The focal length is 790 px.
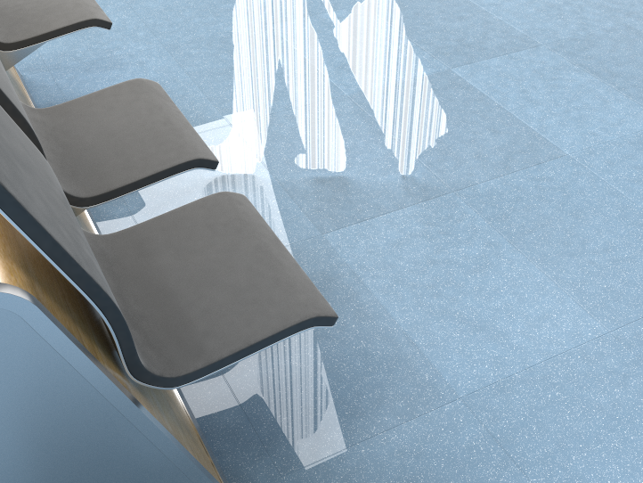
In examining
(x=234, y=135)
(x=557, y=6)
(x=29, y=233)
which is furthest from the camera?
(x=557, y=6)

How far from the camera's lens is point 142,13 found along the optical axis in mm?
3741

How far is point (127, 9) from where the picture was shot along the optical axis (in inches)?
149

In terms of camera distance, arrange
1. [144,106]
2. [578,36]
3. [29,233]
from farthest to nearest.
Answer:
[578,36]
[144,106]
[29,233]

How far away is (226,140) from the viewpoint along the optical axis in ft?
8.62

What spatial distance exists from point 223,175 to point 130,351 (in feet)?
4.50

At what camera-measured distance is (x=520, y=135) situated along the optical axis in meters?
2.90

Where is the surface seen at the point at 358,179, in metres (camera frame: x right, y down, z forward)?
(0.13, -0.21, 2.68)

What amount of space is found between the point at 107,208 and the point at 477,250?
1182mm

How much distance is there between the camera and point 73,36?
354 centimetres

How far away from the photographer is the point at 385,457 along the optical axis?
5.92ft

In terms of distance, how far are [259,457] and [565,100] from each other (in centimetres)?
201

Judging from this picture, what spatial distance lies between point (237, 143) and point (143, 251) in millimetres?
930

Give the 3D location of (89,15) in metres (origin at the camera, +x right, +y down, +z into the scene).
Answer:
(-0.78, -0.76, 2.72)

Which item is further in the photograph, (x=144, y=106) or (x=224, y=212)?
(x=144, y=106)

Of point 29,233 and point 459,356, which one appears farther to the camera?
point 459,356

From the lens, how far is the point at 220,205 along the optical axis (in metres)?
1.88

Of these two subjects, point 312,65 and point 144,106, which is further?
point 312,65

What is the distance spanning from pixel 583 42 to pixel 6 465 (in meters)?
3.05

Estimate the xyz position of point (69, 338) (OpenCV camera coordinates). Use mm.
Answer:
(-386, 148, 1214)

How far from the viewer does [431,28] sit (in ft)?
11.9

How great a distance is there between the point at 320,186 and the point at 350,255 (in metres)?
0.37

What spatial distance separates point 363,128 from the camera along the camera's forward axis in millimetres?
2942
